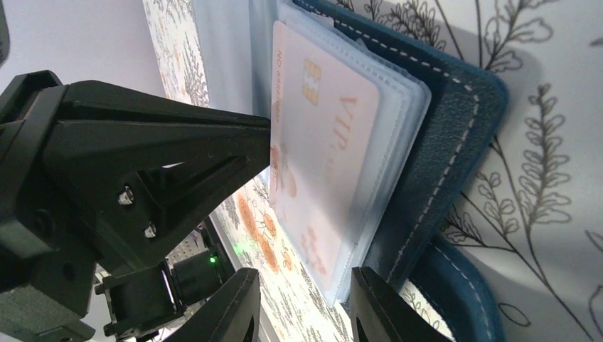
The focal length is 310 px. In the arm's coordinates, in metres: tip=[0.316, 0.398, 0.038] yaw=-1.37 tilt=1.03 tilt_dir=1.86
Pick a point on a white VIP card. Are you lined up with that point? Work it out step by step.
White VIP card: at (325, 97)
Spot straight below the gripper: (346, 264)
Offset right in the picture ≈ -0.012 m
Offset up in the picture ≈ 0.053 m
Picture right, in the arm's axes = (cos(yaw), sin(yaw)) = (cos(-1.37), sin(-1.37)) = (0.199, -0.980)
Picture up, in the arm's axes = (-sin(yaw), cos(yaw)) = (0.980, 0.199)
Move = offset right * picture right + offset up * picture up = -0.012 * (0.199, -0.980) + 0.053 * (0.980, 0.199) = (0.050, 0.022) m
Target = tip + move = (0.316, 0.398) + (0.050, 0.022) = (0.366, 0.420) m
Length of the move = sqrt(0.050^2 + 0.022^2) = 0.055 m
Lined up (within 0.02 m)? 0.055 >= 0.02, so no
